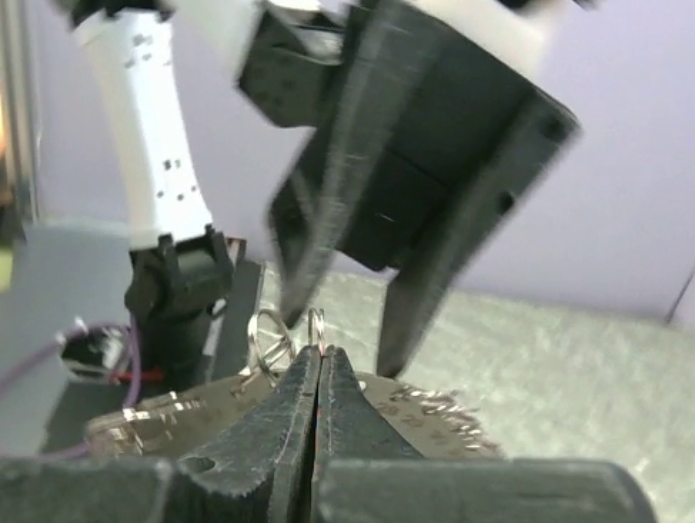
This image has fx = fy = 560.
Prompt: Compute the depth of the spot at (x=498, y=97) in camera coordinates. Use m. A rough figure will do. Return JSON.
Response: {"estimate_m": 0.22}

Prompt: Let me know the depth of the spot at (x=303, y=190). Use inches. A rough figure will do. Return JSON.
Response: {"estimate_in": 9}

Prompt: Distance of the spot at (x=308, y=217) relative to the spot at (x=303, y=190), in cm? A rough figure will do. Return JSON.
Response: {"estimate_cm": 2}

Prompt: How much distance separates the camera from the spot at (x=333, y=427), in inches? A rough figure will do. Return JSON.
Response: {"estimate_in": 3}

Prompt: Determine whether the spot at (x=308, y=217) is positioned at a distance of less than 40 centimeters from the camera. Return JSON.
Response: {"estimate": true}

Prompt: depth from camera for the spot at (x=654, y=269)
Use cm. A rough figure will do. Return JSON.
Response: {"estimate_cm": 91}

